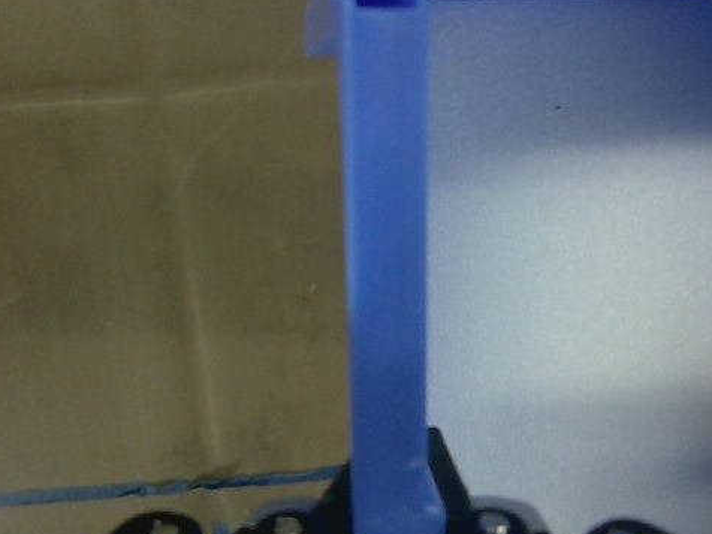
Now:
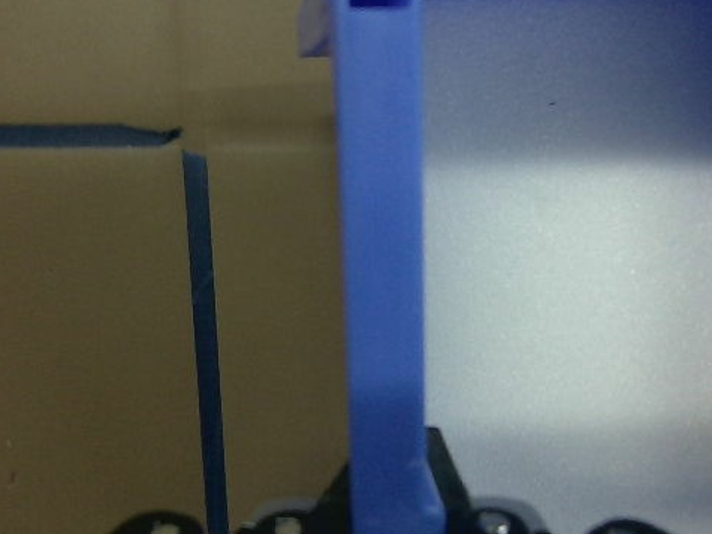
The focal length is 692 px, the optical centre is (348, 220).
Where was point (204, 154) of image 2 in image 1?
out of view
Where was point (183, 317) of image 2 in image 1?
out of view
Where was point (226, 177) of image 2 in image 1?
out of view
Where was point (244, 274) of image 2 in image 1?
out of view
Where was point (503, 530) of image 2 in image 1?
on the gripper
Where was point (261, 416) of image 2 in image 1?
out of view
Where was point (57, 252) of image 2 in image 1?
out of view
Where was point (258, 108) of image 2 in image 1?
out of view
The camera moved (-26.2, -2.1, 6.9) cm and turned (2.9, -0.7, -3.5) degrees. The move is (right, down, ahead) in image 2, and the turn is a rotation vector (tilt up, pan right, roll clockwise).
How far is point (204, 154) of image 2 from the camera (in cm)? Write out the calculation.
In image 1: out of view, so can't triangulate
Estimated depth ≈ 28.8 cm
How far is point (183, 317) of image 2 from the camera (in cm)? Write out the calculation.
In image 1: out of view, so can't triangulate
Estimated depth ≈ 30.0 cm
